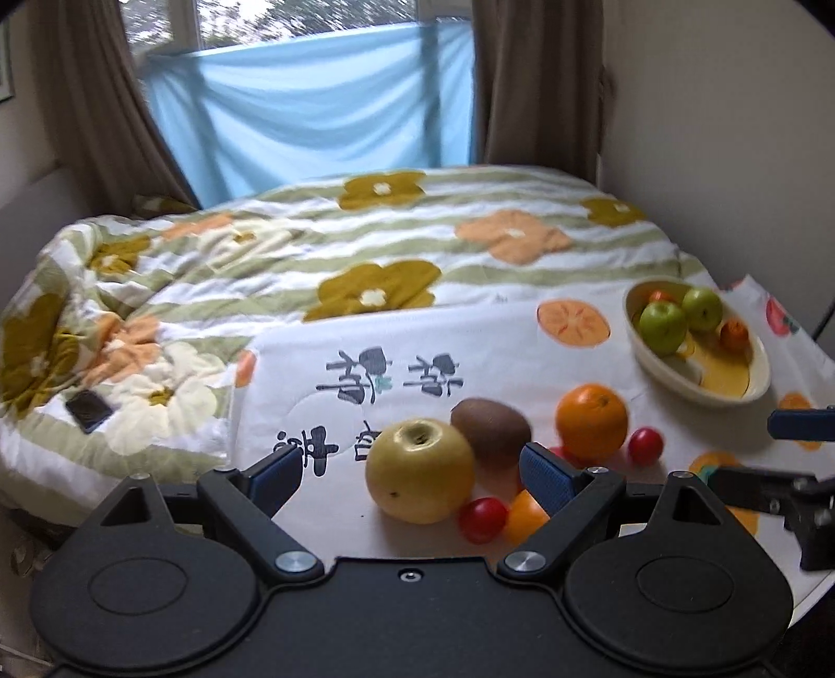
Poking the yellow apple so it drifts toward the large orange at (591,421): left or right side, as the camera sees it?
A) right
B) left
B
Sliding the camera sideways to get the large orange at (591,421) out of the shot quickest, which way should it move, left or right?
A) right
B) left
B
